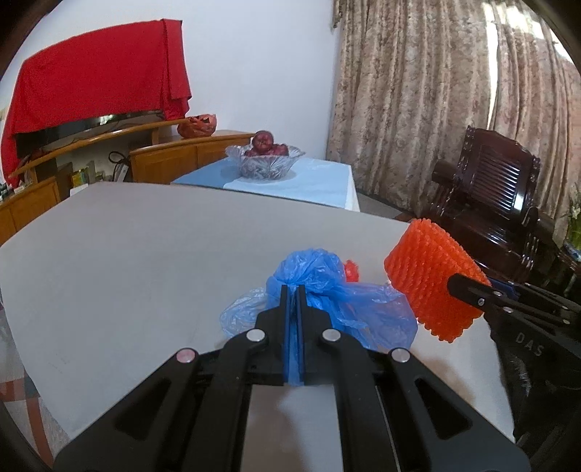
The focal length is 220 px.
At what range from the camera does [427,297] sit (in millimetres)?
167

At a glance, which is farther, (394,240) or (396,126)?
(396,126)

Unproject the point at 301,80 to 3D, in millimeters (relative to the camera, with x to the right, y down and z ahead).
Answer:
(84, -1603, 1862)

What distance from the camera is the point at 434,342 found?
0.215 metres

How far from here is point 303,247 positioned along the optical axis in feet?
1.248

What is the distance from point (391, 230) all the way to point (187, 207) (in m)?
0.472

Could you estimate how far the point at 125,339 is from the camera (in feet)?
0.606

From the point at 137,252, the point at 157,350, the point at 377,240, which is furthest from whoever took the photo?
the point at 377,240

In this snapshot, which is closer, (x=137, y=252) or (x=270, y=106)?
(x=137, y=252)

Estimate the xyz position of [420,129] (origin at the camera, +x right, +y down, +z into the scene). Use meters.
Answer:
(1.150, -0.984, 1.604)

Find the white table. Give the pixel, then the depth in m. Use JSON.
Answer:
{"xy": [127, 236], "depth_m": 0.358}

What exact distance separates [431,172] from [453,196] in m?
0.664

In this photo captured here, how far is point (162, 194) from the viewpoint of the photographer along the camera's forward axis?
1.797ft

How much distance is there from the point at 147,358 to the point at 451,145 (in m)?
2.191

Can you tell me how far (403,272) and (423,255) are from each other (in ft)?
0.096

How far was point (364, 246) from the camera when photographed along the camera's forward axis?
1.301 feet

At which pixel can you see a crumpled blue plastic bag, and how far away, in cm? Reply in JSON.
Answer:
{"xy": [320, 269], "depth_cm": 13.6}

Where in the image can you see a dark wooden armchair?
(490, 196)

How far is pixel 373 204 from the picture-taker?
204.6 centimetres

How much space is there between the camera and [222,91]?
1.429 m

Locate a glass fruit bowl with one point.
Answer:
[265,163]
